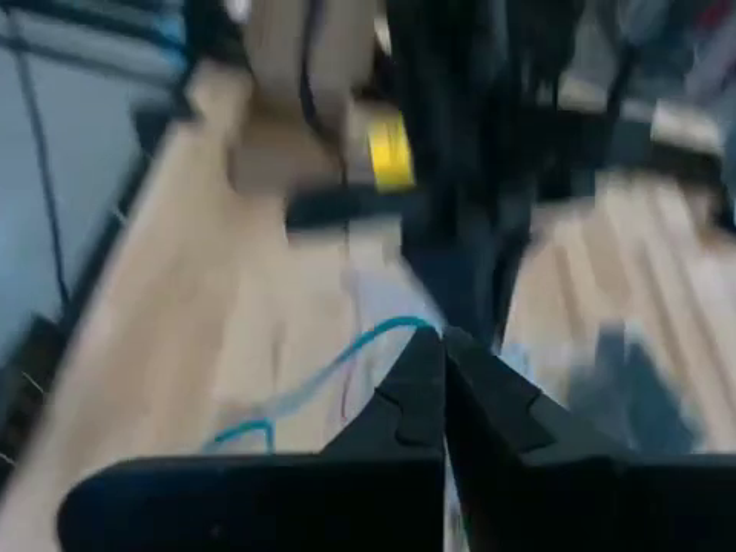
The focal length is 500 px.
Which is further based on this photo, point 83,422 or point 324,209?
point 83,422

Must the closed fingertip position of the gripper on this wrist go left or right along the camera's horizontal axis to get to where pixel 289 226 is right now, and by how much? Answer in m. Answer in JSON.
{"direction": "left", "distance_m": 0.048}

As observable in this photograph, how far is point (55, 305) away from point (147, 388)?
9.4 centimetres

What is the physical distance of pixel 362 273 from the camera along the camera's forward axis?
0.449 metres

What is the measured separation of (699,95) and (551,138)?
3115mm

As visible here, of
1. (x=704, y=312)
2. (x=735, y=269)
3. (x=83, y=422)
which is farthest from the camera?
(x=735, y=269)

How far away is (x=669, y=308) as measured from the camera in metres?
0.513

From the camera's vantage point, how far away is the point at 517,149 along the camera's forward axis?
0.700ft

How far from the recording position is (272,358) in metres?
0.384

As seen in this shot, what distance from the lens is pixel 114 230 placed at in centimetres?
41.6

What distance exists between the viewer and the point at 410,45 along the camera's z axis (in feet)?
0.716

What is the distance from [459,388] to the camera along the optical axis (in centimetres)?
8.2

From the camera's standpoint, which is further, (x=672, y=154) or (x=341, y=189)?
(x=672, y=154)

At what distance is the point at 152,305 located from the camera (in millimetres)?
387

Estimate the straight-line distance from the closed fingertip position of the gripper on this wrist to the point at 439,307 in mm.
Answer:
139

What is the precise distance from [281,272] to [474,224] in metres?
0.247

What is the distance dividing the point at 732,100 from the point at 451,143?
328.6 centimetres

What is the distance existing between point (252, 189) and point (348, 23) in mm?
174

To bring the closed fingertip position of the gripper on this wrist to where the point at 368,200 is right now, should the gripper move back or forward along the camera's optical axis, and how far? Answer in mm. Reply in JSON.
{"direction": "forward", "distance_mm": 64}

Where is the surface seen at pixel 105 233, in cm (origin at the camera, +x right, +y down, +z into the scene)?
(-21.1, -3.4, 41.2)

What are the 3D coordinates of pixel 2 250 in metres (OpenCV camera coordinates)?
(-0.832, -0.058, 1.180)

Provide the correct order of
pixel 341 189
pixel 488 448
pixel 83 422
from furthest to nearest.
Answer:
pixel 83 422, pixel 341 189, pixel 488 448

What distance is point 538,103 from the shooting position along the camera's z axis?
0.670 ft

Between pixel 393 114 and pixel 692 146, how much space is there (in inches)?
17.62

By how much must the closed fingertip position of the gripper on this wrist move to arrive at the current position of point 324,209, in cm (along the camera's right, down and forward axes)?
(-3.3, -4.3, 7.5)

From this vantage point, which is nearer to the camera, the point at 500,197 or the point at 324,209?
the point at 324,209

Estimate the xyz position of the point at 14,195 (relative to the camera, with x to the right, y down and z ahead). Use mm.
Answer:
(-865, -198, 1268)
